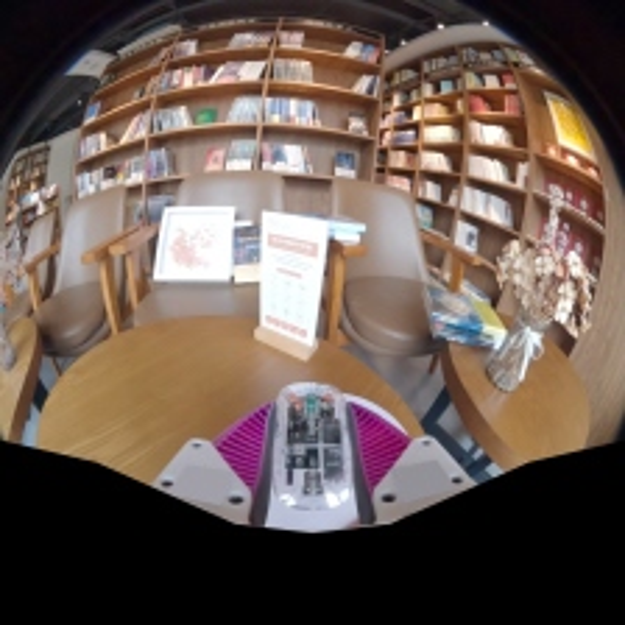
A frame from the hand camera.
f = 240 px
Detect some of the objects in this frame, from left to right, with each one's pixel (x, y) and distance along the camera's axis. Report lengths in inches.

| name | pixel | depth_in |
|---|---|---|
| white picture frame | [196, 244] | 31.8 |
| book | [216, 157] | 61.3 |
| book | [241, 152] | 55.5 |
| book | [246, 238] | 33.3 |
| brown leather chair | [249, 193] | 34.3 |
| white menu sign | [294, 246] | 12.9 |
| book | [344, 163] | 66.2 |
| book | [355, 121] | 57.3 |
| brown leather chair | [378, 288] | 36.6 |
| book | [425, 213] | 102.2 |
| book | [453, 311] | 20.0 |
| book | [467, 235] | 76.3 |
| book | [492, 325] | 18.5 |

